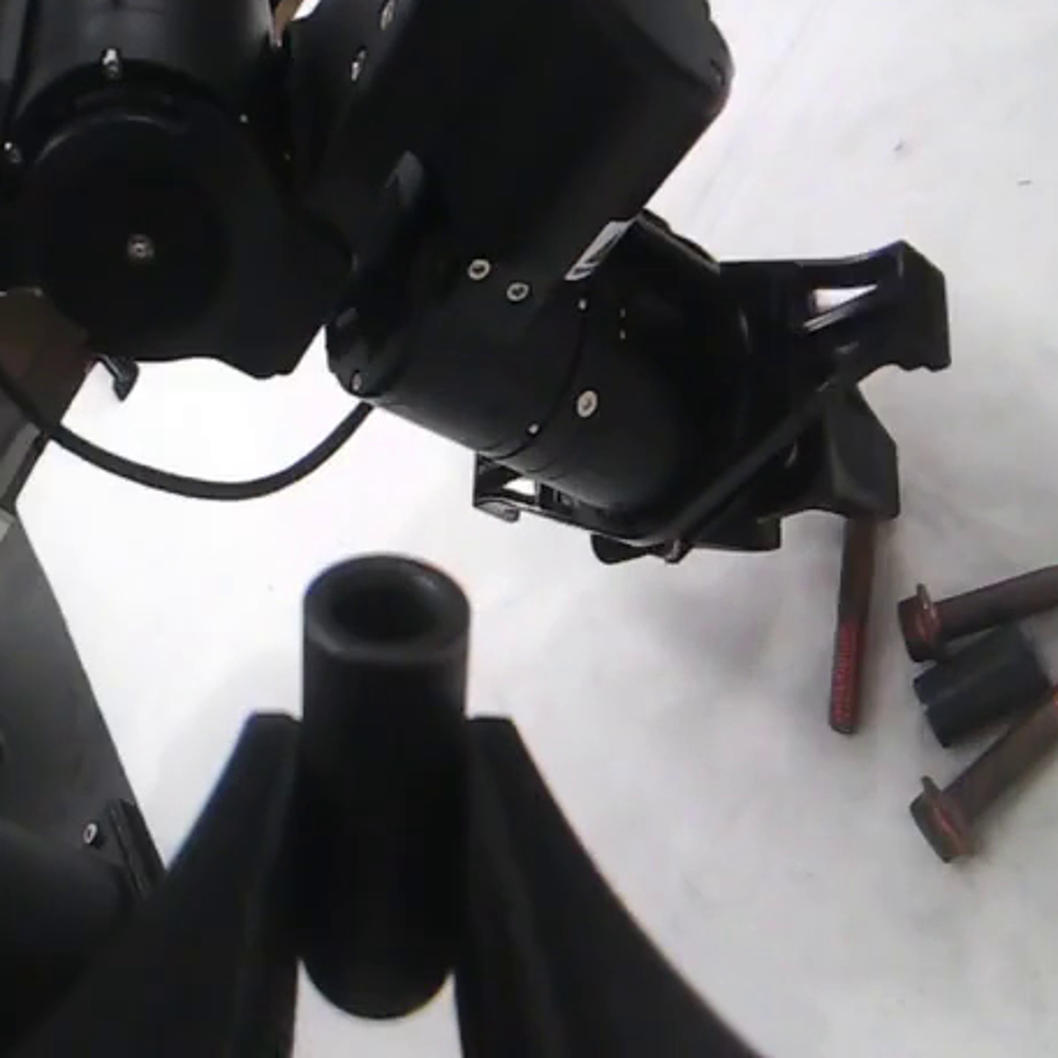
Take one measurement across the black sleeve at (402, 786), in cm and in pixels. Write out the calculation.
Real size ≈ 1.6 cm
Endpoints: (297, 786), (466, 787)
Size in pixels = √((466 − 297)² + (787 − 786)²) = 169 px
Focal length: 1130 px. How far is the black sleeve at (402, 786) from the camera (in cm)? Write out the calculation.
Distance = focal length × real size / size in pixels = 1130 × 1.6 / 169 = 10.7 cm
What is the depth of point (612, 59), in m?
0.18
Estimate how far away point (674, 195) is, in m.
0.47
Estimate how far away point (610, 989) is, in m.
0.08
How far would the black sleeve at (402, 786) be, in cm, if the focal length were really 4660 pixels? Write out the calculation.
Distance = focal length × real size / size in pixels = 4660 × 1.6 / 169 = 44.1 cm
